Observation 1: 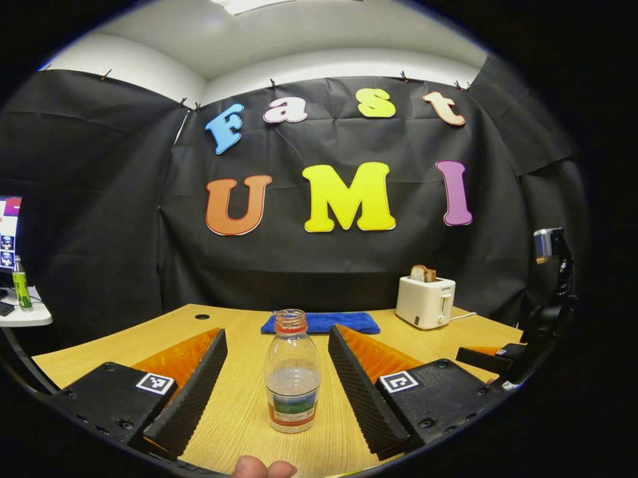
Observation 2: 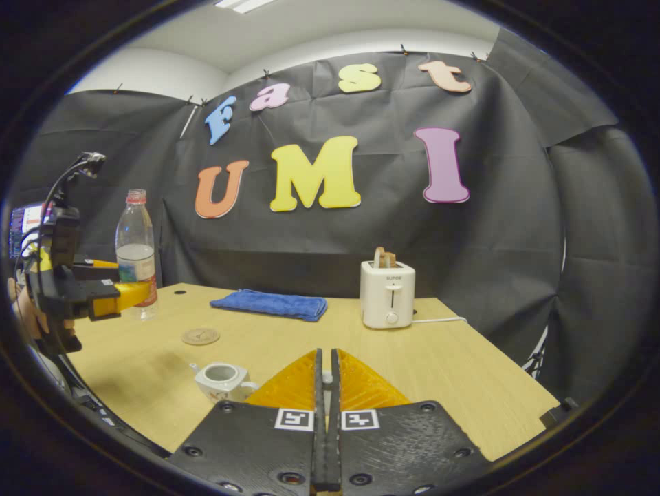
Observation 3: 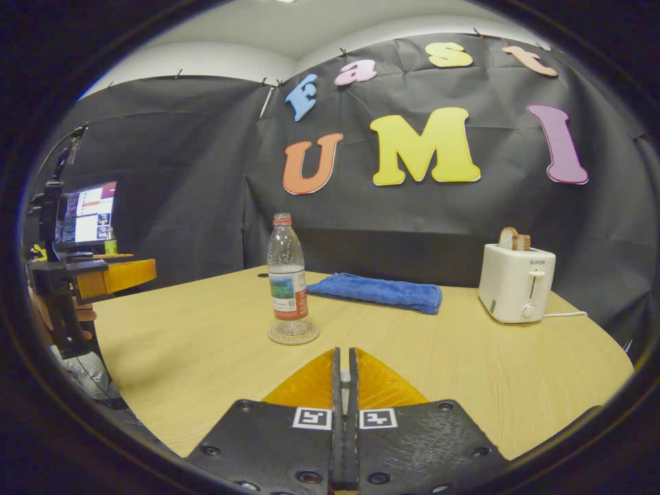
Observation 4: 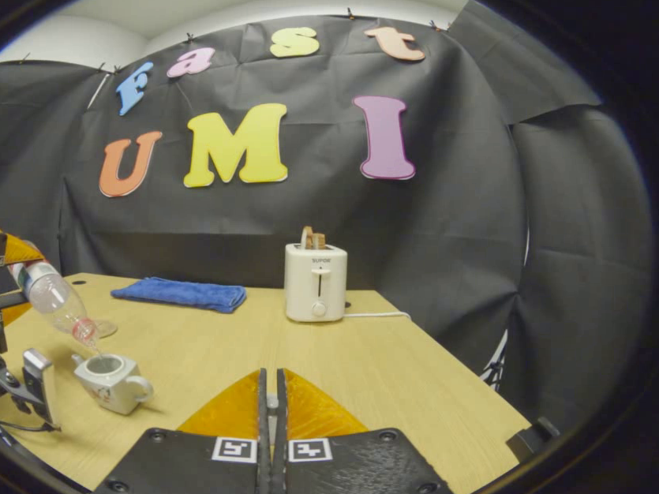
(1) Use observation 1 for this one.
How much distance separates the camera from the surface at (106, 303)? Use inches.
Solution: about 18.7 in
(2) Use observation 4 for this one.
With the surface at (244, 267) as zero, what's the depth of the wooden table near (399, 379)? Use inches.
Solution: about -17.8 in
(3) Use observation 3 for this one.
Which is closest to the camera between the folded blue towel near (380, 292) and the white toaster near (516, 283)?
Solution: the white toaster
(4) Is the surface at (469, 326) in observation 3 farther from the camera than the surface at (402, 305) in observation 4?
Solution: no
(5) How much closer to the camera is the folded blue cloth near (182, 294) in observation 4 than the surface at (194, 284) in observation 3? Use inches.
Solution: 5.1 in
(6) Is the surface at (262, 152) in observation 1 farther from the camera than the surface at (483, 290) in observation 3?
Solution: yes
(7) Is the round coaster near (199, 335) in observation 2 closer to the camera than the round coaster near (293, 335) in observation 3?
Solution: no
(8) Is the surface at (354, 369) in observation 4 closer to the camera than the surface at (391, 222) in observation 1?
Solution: yes
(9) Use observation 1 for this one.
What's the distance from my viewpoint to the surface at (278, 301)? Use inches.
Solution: about 29.4 in
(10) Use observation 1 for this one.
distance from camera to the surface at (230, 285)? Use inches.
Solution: about 29.9 in
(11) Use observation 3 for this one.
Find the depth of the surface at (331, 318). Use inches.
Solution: about 17.1 in
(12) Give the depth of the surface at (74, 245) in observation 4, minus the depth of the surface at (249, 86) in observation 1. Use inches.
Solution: -11.0 in
